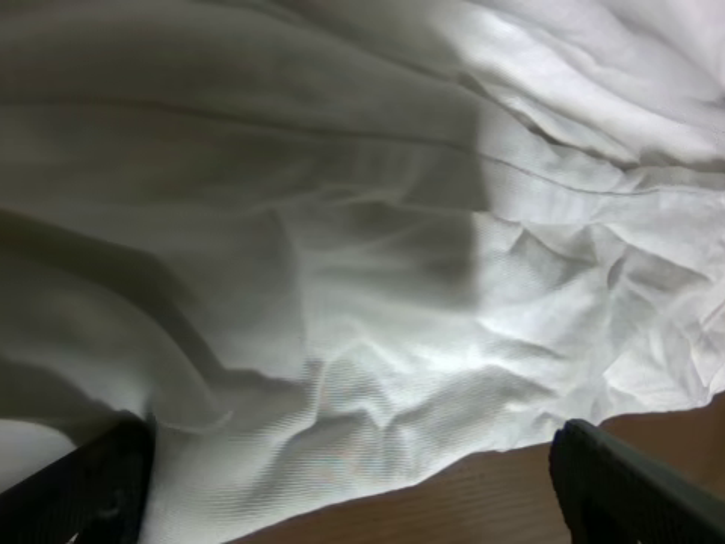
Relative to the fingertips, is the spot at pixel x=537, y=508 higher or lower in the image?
lower
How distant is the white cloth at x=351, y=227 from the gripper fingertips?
~44 millimeters
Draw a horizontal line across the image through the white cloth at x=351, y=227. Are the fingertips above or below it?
below
